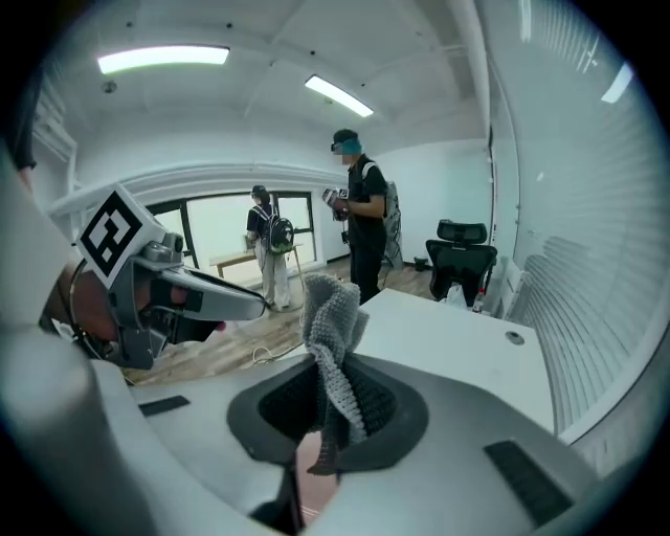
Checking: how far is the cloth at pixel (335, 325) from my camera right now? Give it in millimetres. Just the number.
97
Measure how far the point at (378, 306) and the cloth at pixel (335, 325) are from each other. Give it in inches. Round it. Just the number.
19
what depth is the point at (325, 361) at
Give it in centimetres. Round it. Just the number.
9
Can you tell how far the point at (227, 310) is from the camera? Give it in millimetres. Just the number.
134
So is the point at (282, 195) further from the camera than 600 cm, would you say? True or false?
False.
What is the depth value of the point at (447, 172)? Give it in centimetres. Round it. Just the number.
216
